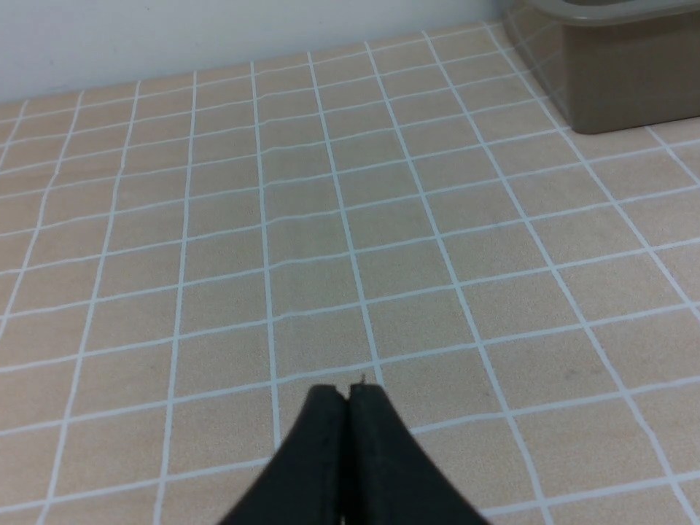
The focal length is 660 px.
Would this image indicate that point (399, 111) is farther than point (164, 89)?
No

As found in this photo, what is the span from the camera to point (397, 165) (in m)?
0.411

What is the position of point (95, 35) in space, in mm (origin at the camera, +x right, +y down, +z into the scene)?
(-207, -185, 536)

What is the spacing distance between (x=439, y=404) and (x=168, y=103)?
345 millimetres

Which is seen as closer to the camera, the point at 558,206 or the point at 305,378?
the point at 305,378

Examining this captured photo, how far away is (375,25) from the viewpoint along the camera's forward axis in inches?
21.78

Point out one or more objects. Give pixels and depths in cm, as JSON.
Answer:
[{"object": "box", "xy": [666, 72], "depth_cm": 37.1}]

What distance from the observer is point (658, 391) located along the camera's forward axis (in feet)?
0.887

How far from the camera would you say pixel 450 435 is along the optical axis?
26.6cm

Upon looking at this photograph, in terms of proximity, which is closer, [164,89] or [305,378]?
[305,378]

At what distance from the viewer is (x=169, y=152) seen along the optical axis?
18.04 inches

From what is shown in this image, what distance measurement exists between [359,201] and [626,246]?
146 millimetres

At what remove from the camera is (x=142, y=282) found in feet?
1.180

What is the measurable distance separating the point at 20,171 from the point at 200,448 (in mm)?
290

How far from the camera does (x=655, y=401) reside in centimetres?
26.8

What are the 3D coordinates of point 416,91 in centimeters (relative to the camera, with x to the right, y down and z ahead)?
(4.8, -12.3, 47.8)

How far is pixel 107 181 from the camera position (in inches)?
17.28

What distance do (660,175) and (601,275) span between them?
0.090 m
